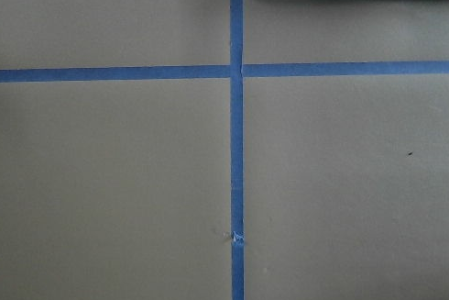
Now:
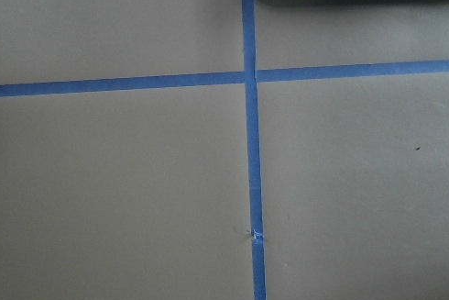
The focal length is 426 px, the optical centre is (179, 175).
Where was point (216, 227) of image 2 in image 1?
[195, 228]
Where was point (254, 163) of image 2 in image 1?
[237, 163]
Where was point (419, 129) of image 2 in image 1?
[412, 133]
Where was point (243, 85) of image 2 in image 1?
[228, 80]
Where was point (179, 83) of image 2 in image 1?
[161, 75]
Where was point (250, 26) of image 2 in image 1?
[238, 17]
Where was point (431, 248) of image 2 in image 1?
[418, 258]
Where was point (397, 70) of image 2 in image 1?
[392, 69]
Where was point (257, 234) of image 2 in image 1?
[237, 236]
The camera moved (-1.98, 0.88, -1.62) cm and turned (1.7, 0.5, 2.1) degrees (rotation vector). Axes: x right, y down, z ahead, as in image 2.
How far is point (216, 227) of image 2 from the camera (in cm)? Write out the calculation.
Match in image 1: (195, 228)
Lens distortion: small
Without the rotation = (195, 228) rotated by (-1.7, -0.5, -2.1) degrees = (194, 240)
Parallax in x = 194 - 216 = -22 px
Pixels from centre = 194 - 179 = 15 px
Depth = (focal length * move right - pixels from centre * move ahead) / parallax = (426 * (-1.98) - 15 * (-1.62)) / (-22) = (-843.48 - (-24.3)) / (-22) = -819.18 / (-22) = 37.2 cm
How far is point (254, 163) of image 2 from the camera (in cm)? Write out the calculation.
Match in image 1: (237, 163)
Lens distortion: small
Without the rotation = (237, 163) rotated by (-1.7, -0.5, -2.1) degrees = (233, 174)
Parallax in x = 233 - 254 = -21 px
Pixels from centre = 233 - 179 = 54 px
Depth = (focal length * move right - pixels from centre * move ahead) / parallax = (426 * (-1.98) - 54 * (-1.62)) / (-21) = (-843.48 - (-87.48)) / (-21) = -756 / (-21) = 36.0 cm
